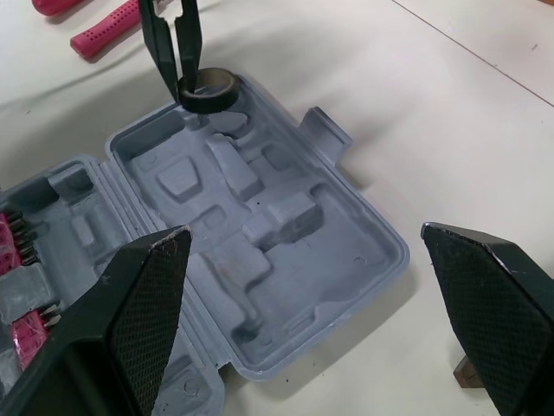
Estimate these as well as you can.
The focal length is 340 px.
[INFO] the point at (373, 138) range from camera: 0.29 meters
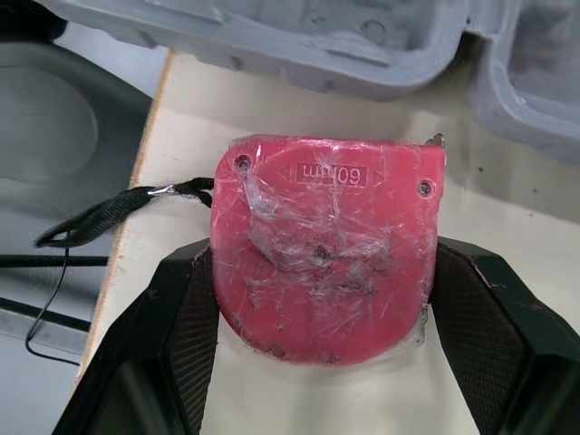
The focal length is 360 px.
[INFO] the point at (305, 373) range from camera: 0.11 meters
